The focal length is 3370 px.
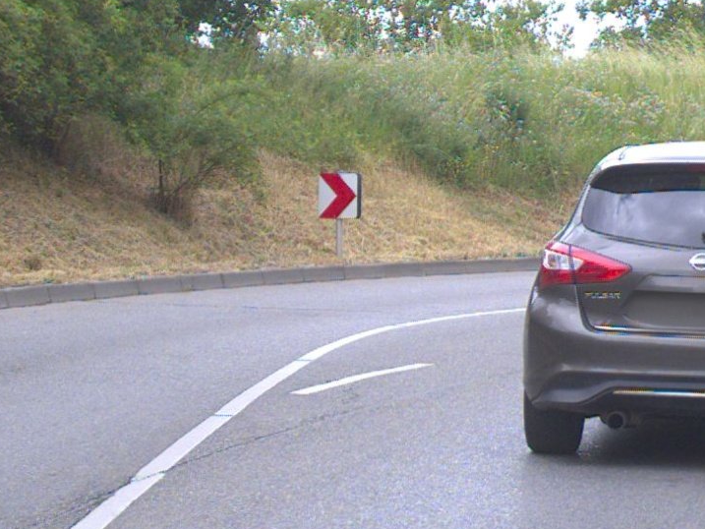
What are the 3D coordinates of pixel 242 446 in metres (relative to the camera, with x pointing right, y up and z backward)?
(-0.52, -0.86, -16.04)

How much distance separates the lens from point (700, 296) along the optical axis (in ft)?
48.7

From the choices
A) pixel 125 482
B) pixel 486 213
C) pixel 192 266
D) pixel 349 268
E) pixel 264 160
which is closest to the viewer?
pixel 125 482

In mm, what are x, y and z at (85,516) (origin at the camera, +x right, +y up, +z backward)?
(-1028, -963, -13091)

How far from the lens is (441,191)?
4338 cm

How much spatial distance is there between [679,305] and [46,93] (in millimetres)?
20810

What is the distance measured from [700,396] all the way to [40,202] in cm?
2042

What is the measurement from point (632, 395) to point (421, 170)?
2901 cm

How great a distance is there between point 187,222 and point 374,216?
7.24 ft

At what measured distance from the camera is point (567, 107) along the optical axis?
47.9 meters

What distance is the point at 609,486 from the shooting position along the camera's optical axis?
14.7 metres

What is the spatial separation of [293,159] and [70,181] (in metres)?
5.71

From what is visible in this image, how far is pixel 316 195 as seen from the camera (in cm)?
4048

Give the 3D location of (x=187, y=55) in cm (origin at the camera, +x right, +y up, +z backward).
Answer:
(-199, 251, -4075)

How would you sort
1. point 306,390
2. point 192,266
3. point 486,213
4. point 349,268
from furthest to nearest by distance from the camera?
point 486,213, point 349,268, point 192,266, point 306,390

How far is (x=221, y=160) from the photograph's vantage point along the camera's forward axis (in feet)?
123

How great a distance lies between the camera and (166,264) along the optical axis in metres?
32.0

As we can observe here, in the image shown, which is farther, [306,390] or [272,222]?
[272,222]

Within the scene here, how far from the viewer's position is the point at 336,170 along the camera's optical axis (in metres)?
41.9

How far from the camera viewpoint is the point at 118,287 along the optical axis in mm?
29827

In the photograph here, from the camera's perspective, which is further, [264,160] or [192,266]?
[264,160]

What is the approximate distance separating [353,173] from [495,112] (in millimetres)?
9436

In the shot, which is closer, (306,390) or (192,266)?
(306,390)
